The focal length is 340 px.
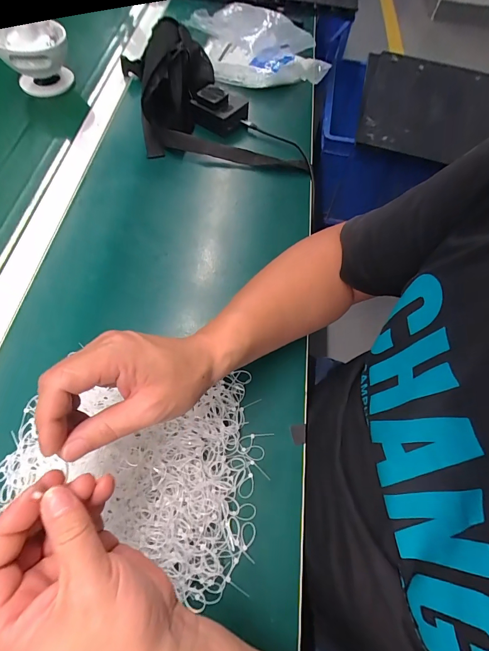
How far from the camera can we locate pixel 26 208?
1.558 ft

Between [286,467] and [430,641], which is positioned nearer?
[430,641]

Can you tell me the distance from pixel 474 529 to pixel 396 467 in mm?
63

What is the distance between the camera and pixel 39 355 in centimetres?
37.8

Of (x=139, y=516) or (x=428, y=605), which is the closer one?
(x=428, y=605)

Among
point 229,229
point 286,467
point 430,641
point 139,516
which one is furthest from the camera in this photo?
point 229,229

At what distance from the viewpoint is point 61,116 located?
0.64 meters

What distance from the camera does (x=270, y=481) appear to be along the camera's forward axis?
1.084 ft

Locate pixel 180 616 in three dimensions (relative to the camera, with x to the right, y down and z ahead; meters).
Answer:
(-0.041, 0.185, 0.213)

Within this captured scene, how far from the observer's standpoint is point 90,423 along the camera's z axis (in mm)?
225

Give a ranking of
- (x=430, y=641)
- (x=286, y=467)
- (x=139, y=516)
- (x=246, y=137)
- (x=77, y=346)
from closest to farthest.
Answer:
(x=430, y=641)
(x=139, y=516)
(x=286, y=467)
(x=77, y=346)
(x=246, y=137)

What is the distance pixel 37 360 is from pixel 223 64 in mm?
586

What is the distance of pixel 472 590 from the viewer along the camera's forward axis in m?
0.18

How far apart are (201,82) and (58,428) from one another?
591mm

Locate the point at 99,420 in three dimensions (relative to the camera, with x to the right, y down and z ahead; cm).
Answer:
(-9.7, 6.4, 22.5)

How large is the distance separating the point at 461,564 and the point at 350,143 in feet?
2.89

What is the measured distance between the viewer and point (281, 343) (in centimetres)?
35.1

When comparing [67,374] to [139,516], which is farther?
[139,516]

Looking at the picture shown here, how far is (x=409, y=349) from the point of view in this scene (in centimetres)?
25.0

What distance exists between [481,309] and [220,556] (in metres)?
0.28

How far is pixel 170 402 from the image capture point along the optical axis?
0.24 metres

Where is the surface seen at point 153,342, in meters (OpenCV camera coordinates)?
(-0.065, 0.012, 0.239)

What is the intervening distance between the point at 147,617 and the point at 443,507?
7.45 inches
